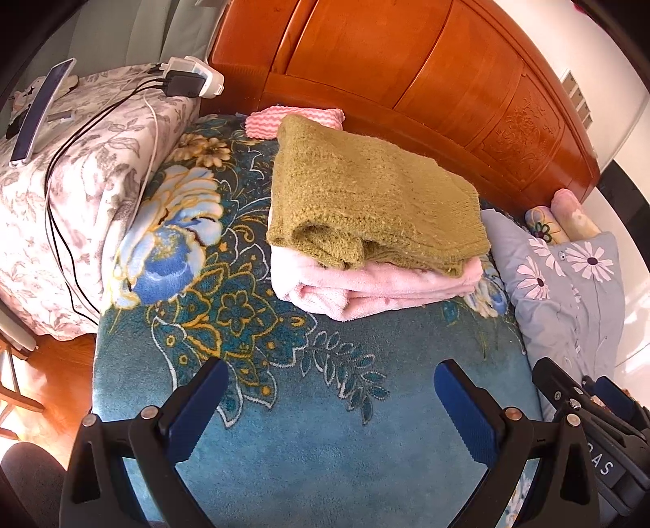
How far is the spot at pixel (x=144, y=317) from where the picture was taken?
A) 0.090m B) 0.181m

B

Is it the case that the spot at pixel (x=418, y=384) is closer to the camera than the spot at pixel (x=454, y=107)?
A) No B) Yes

B

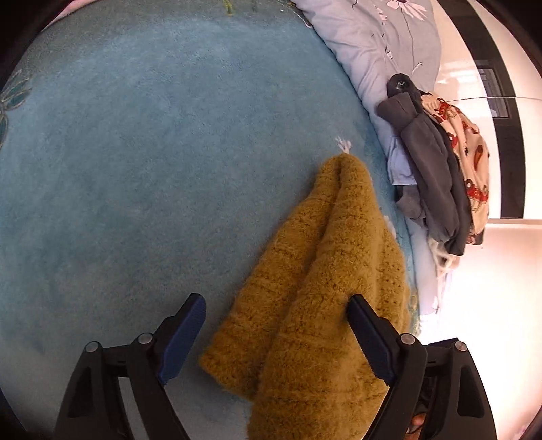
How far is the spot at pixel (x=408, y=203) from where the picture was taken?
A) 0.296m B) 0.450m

A

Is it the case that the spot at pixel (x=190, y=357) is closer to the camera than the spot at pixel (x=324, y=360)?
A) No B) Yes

A

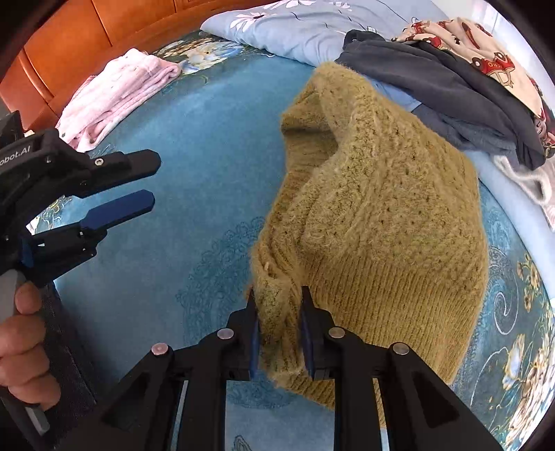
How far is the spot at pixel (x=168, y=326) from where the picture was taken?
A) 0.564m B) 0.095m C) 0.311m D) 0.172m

D

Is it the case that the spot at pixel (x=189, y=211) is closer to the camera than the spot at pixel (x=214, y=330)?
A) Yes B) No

B

